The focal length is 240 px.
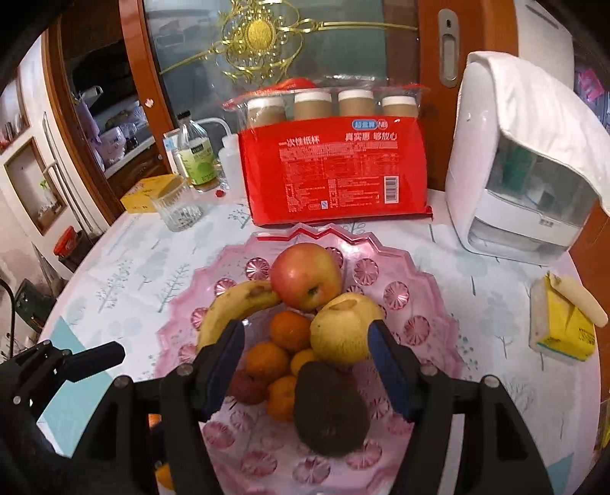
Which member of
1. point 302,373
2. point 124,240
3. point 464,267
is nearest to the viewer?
point 302,373

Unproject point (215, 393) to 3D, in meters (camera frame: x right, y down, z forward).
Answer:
(-0.034, 0.049, 0.072)

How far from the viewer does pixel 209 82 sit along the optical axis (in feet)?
1.296

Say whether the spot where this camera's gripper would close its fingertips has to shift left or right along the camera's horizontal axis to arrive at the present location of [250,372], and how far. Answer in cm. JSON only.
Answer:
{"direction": "left", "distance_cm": 5.1}

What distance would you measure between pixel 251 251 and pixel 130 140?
1.498m

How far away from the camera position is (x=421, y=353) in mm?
181

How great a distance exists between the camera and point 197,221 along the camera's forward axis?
422 mm

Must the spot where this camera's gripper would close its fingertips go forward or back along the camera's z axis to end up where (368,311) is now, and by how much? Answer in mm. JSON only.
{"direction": "forward", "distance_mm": 61}

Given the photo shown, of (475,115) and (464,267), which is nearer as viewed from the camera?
(475,115)

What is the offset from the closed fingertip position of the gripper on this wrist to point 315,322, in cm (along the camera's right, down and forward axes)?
(0.7, 1.6, 6.6)

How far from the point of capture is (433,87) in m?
0.279

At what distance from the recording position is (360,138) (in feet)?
0.915

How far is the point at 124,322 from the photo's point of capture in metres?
0.282

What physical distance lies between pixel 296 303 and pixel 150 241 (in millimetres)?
373

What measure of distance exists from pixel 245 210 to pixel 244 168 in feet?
0.374

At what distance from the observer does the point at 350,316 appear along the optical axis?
0.614 feet

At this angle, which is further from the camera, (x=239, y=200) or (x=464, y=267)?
(x=239, y=200)

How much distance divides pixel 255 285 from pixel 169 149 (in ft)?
1.725

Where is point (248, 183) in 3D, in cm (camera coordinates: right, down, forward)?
(-8.7, -11.9, 33.1)

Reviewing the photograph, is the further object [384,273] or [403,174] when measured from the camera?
[403,174]

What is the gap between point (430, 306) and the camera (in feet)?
0.635

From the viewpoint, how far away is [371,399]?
18.3cm

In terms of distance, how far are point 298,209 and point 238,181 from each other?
17.6cm

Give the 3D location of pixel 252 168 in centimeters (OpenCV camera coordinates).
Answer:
(-7.8, -13.6, 31.3)

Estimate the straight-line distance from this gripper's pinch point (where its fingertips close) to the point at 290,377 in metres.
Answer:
0.096

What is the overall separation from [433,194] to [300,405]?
43.1 centimetres

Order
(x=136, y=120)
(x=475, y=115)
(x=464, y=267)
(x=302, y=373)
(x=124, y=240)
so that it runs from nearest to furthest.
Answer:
1. (x=302, y=373)
2. (x=475, y=115)
3. (x=464, y=267)
4. (x=124, y=240)
5. (x=136, y=120)
